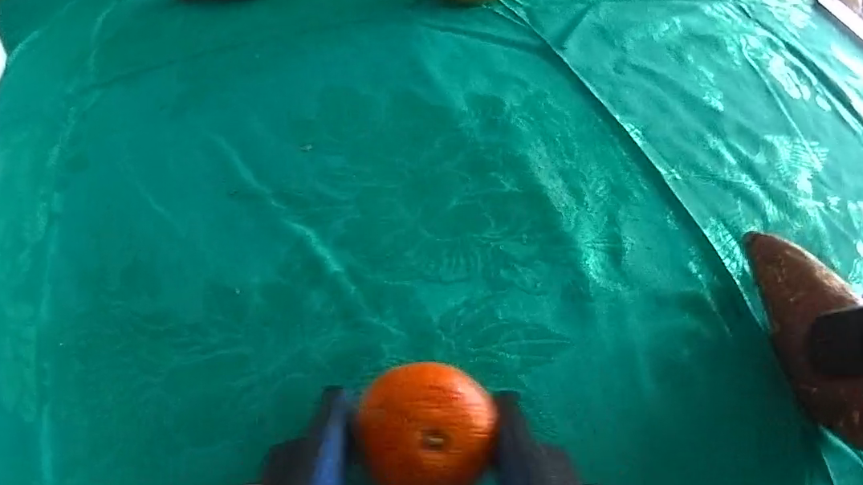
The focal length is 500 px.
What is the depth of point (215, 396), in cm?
12.7
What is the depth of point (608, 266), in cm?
15.6
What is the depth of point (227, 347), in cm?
13.5
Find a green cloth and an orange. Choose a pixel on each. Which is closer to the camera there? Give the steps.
Green cloth: pixel (220, 211), depth ≈ 16.1 cm
Orange: pixel (425, 421), depth ≈ 10.3 cm
Comparison: 10.3 < 16.1
Closer: orange
